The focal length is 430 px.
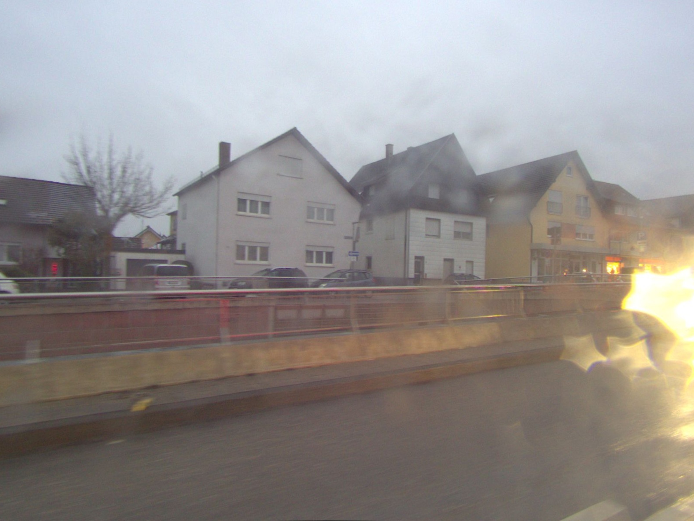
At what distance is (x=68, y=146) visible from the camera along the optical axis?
1367 cm

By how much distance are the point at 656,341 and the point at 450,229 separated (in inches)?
1098

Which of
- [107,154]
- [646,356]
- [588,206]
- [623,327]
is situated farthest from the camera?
[588,206]

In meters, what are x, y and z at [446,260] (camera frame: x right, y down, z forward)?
(8.40, 0.02, 36.47)

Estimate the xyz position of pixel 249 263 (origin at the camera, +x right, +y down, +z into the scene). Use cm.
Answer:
(-589, 18, 2557)

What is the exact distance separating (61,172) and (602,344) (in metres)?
15.0

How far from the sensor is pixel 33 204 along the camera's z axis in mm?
28407

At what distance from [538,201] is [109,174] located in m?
36.4

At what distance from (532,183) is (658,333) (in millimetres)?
33972

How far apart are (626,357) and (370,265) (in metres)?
30.9

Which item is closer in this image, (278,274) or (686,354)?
(686,354)

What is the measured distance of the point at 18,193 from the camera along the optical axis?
28.8 m

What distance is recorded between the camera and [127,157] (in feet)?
48.5

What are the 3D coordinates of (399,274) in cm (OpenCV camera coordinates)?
(422, 105, 3475)

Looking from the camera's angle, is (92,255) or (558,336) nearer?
(558,336)

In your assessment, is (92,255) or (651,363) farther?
(92,255)

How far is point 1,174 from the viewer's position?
30.5m

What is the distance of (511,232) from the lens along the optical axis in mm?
40561

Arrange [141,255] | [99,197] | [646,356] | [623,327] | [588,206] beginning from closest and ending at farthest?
[646,356], [623,327], [99,197], [141,255], [588,206]

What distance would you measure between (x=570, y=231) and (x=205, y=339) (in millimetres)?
39128

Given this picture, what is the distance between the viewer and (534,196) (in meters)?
39.4

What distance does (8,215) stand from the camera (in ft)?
87.1

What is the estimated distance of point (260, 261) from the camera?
26.0 metres
